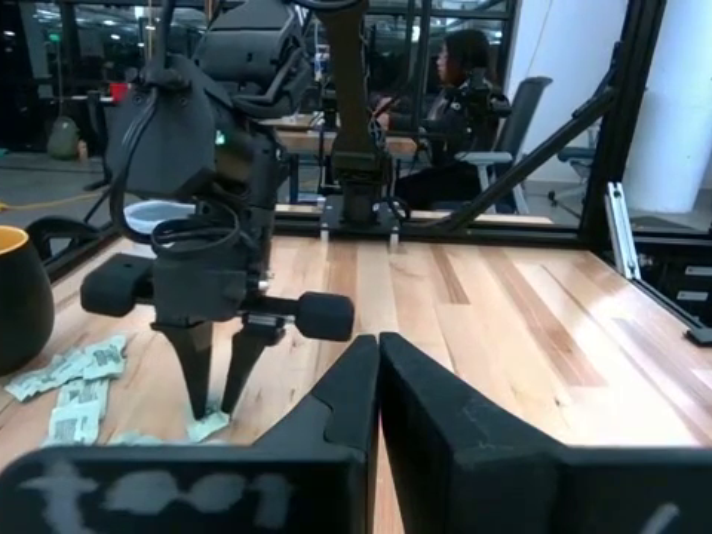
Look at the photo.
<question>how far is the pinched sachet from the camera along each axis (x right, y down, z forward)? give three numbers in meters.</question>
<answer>(-0.094, 0.112, 0.350)</answer>
